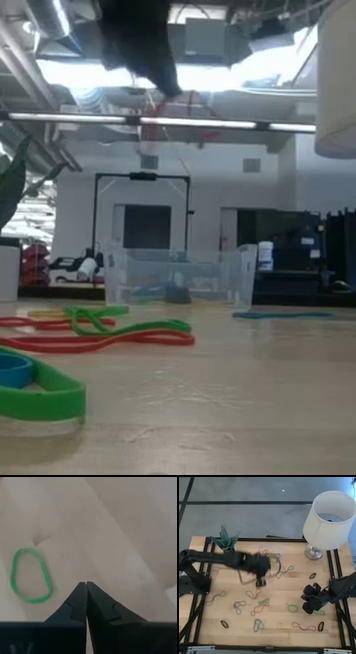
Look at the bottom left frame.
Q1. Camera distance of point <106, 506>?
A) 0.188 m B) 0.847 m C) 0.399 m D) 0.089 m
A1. A)

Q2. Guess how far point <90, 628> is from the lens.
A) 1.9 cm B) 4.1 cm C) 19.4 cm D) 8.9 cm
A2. D)

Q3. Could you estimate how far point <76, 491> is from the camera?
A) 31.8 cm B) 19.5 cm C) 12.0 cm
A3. B)

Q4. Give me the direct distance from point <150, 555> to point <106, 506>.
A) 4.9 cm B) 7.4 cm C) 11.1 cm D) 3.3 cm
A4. B)

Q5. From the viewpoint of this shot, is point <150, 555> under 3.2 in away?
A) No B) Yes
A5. A)

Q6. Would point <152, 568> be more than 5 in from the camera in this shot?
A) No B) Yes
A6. B)

